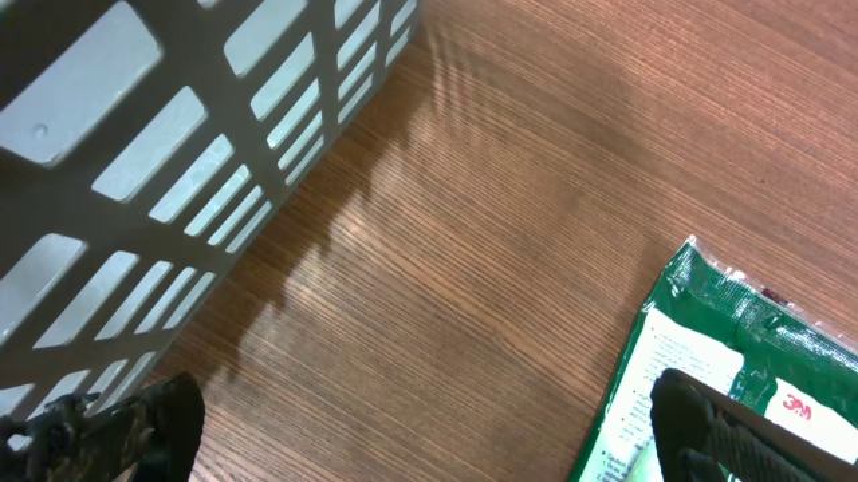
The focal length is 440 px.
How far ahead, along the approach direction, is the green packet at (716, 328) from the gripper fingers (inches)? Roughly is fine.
Approximately 5 inches.
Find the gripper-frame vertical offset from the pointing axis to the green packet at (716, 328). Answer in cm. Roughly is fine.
Shift 7 centimeters down.
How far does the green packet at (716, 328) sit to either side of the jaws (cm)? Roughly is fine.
Something like 15 centimeters right.
